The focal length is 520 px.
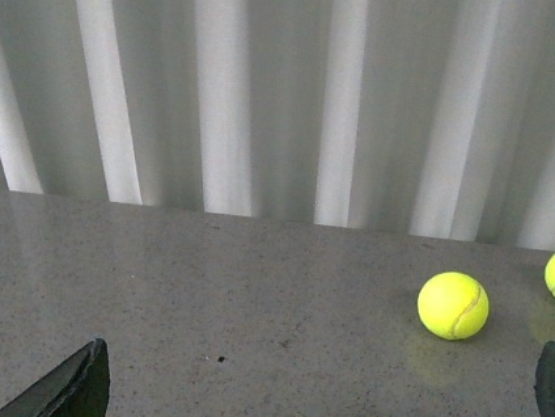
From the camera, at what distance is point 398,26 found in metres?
0.588

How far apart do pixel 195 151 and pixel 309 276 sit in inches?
9.13

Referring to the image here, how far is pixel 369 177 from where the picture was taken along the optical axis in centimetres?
67.5

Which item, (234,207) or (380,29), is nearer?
(380,29)

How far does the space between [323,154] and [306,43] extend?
13.3 centimetres

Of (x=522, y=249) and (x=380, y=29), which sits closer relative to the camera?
(x=380, y=29)

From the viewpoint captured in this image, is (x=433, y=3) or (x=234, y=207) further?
(x=234, y=207)

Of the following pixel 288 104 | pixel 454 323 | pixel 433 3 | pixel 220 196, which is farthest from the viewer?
pixel 220 196

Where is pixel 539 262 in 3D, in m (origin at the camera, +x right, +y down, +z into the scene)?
(0.331, 0.069, 0.657)

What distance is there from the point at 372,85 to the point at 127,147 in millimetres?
327

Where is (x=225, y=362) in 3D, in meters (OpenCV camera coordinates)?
(-0.047, 0.140, 0.466)

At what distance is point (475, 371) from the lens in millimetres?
470

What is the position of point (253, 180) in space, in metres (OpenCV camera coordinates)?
(-0.032, -0.036, 0.700)

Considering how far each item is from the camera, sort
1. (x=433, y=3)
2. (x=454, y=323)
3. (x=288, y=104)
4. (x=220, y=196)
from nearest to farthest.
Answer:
(x=454, y=323) → (x=433, y=3) → (x=288, y=104) → (x=220, y=196)

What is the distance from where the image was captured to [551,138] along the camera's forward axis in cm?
62.2

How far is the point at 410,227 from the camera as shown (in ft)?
2.303

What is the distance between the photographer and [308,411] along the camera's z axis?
0.419 metres

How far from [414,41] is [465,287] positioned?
279 millimetres

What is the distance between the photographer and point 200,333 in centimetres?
50.1

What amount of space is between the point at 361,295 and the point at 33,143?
0.500 meters

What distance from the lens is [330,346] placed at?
0.493 metres

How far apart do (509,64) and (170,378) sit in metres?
0.481

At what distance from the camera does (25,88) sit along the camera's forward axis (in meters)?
0.697
